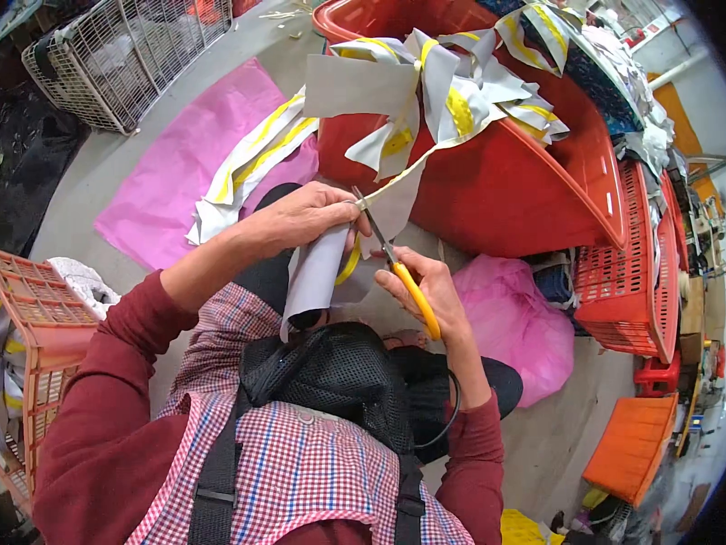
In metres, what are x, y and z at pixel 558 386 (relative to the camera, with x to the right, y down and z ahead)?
(0.752, 0.425, 0.804)

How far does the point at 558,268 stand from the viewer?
752 millimetres

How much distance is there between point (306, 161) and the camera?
75.7cm

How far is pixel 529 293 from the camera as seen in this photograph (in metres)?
0.817

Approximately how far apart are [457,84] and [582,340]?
1.452 metres

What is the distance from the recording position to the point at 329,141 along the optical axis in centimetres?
69.4

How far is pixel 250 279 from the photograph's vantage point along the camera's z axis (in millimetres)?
392

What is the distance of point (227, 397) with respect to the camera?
22.7 centimetres

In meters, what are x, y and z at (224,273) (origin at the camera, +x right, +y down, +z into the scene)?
(-0.135, 0.001, 0.251)

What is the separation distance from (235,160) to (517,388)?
0.971m

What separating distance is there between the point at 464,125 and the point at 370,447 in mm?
408

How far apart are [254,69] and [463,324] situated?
1.113 m

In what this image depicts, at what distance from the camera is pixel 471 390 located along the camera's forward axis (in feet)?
1.028

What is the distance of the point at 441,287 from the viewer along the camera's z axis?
0.307 meters

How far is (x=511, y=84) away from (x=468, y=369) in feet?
2.568

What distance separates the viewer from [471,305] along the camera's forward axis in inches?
33.87

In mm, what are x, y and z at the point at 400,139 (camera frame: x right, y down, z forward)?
(78, -267, 514)

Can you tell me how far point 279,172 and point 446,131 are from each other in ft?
1.966
